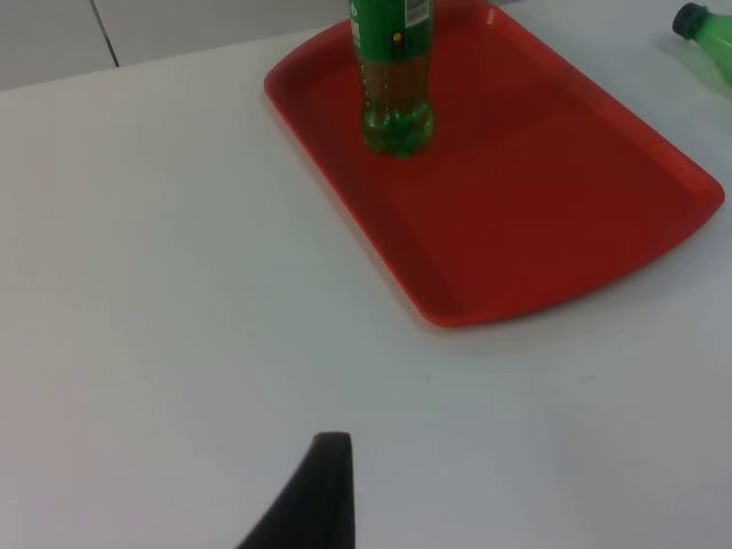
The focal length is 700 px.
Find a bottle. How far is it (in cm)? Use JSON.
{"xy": [392, 29], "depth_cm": 49.2}
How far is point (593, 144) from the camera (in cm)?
58.7
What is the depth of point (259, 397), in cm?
45.5
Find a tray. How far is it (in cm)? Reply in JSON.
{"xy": [542, 193], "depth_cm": 55.4}
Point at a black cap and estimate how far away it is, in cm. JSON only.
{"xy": [687, 28], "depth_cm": 63.7}
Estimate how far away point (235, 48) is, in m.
0.714
